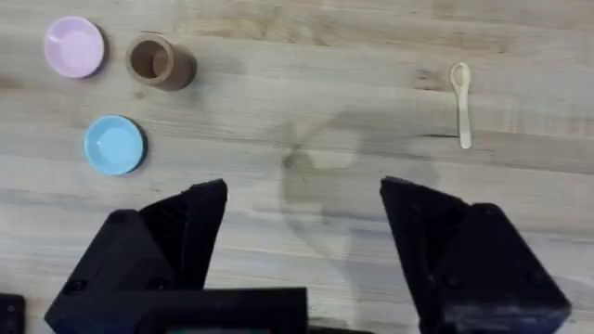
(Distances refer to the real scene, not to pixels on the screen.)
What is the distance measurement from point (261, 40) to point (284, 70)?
0.050 meters

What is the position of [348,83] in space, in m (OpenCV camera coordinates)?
(0.062, -0.103, 0.446)

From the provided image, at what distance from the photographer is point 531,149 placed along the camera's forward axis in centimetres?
44.8

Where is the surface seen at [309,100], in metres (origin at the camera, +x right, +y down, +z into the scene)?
(0.011, -0.082, 0.449)

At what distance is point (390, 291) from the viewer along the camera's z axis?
0.465m

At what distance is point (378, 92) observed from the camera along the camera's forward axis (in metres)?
0.446

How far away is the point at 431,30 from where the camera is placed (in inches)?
17.30

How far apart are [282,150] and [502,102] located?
0.296 metres

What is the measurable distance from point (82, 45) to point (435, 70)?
46.4 centimetres

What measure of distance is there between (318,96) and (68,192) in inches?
14.40

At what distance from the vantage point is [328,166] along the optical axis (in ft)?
1.491

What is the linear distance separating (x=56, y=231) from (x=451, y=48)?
58.7cm

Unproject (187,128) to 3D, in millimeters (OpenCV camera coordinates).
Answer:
(-151, -45, 454)

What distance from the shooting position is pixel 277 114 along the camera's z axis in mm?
451

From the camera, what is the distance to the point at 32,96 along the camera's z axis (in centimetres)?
45.5

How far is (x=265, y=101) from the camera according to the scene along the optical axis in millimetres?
450

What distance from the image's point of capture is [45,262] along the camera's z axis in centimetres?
47.1

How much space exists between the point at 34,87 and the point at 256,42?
30.4 cm
